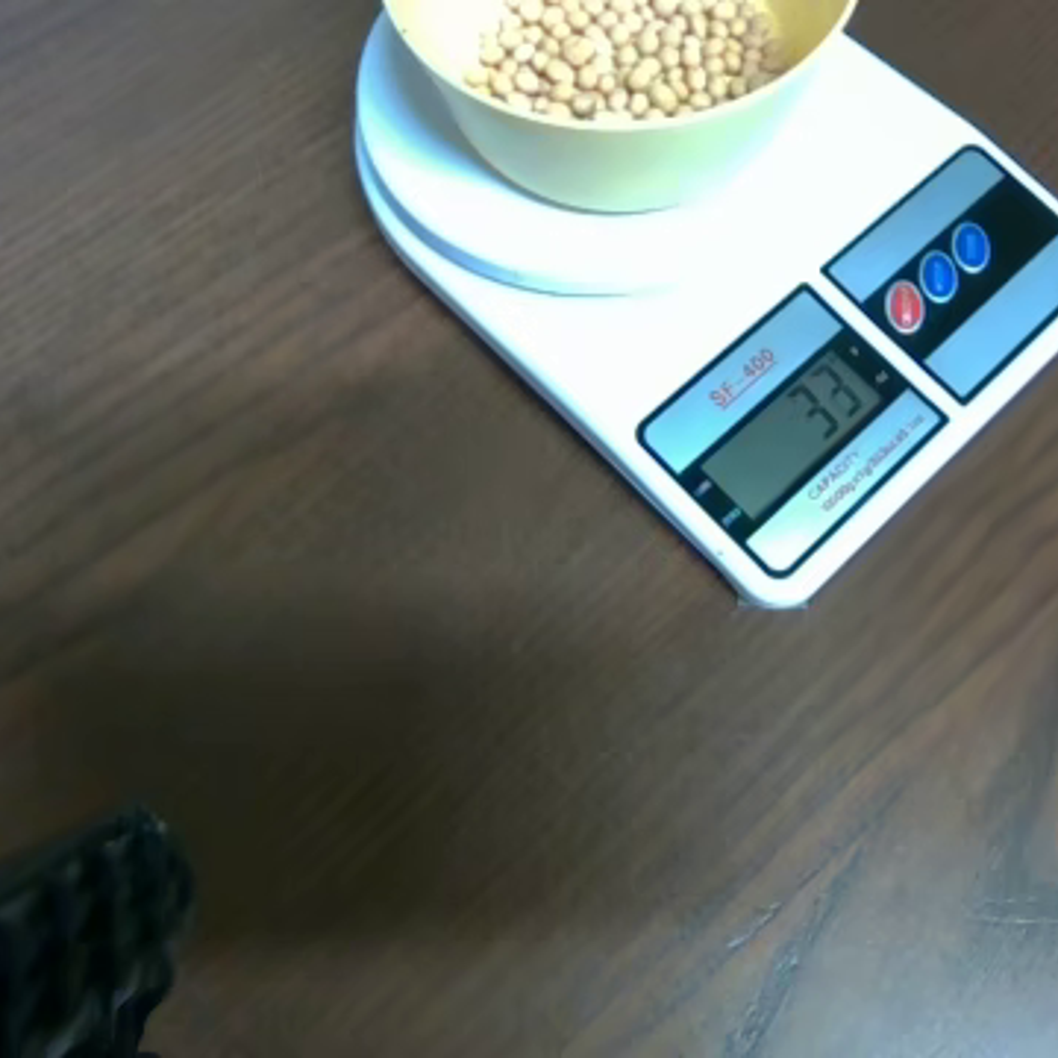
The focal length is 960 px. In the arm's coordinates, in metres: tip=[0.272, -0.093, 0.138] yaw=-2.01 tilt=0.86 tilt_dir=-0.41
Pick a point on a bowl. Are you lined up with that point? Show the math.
Bowl: pixel (627, 166)
Going straight down, the gripper lands at: (652, 906)
Gap right in the picture ≈ -0.005 m
Gap up in the picture ≈ 0.162 m
Picture right, in the arm's axes = (cos(yaw), sin(yaw)) = (cos(-2.01), sin(-2.01)) = (-0.425, -0.905)
Picture up, in the arm's axes = (-sin(yaw), cos(yaw)) = (0.905, -0.425)
Move = gap right · picture right + gap up · picture up = -0.005 · (-0.425, -0.905) + 0.162 · (0.905, -0.425) = (0.149, -0.064) m
Goal = tip + move = (0.272, -0.093) + (0.149, -0.064) = (0.421, -0.157) m
Length of the move = √(0.149² + (-0.064)²) = 0.162 m
Lined up (within 0.02 m)? 0.162 ≥ 0.02, so no
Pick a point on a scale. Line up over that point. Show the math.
Scale: pixel (780, 336)
Going straight down, the gripper lands at: (652, 906)
Gap right in the picture ≈ 0.035 m
Gap up in the picture ≈ 0.145 m
Picture right, in the arm's axes = (cos(yaw), sin(yaw)) = (cos(-2.01), sin(-2.01)) = (-0.425, -0.905)
Picture up, in the arm's axes = (-sin(yaw), cos(yaw)) = (0.905, -0.425)
Move = gap right · picture right + gap up · picture up = 0.035 · (-0.425, -0.905) + 0.145 · (0.905, -0.425) = (0.116, -0.093) m
Goal = tip + move = (0.272, -0.093) + (0.116, -0.093) = (0.388, -0.186) m
Length of the move = √(0.116² + (-0.093)²) = 0.149 m
Lined up before the move (within 0.02 m)? 0.149 ≥ 0.02, so no
